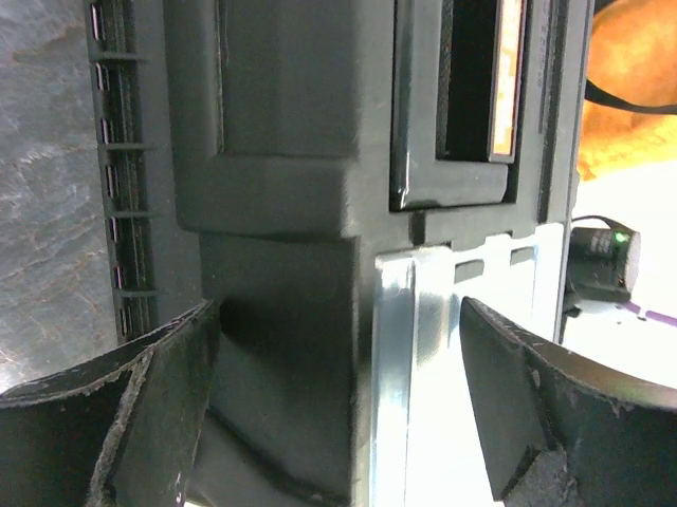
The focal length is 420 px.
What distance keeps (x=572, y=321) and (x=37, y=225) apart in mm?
457

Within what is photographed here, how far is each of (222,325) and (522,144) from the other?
0.136 m

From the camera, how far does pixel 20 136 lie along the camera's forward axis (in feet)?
0.711

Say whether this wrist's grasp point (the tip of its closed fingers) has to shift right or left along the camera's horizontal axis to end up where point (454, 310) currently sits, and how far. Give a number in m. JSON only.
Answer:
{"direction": "right", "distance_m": 0.041}

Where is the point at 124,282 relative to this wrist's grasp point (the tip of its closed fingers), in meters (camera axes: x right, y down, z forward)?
(-0.088, -0.008, 0.019)

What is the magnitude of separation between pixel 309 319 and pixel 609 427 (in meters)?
0.081

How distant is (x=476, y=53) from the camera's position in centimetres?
14.6

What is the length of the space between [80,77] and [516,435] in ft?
0.893

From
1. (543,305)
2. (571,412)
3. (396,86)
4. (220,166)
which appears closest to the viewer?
(571,412)

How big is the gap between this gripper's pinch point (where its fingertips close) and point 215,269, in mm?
47

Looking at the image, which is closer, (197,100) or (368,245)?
(368,245)

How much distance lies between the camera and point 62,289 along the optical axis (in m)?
0.240

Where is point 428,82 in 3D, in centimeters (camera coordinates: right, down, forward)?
(2.4, -5.0, 11.9)

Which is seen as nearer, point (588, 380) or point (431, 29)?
point (588, 380)

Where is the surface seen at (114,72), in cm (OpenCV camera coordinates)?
(-8.6, -6.8, 15.4)

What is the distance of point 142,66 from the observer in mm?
152

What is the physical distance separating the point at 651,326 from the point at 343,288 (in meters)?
0.422

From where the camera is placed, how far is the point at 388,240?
0.120 m

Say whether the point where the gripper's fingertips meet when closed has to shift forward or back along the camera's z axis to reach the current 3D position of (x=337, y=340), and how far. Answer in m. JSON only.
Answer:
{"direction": "back", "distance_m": 0.030}

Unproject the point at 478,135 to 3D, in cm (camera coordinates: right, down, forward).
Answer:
(4.9, -4.4, 15.1)

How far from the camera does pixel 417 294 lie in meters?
0.132

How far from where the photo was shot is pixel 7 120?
21.2 cm

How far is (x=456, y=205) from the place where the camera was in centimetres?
14.2

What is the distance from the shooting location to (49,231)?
0.231 m

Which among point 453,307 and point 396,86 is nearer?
point 396,86

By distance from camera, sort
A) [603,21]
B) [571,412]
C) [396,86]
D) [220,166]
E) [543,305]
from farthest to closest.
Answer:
[603,21] > [543,305] > [220,166] > [396,86] > [571,412]

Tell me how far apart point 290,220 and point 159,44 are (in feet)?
0.289
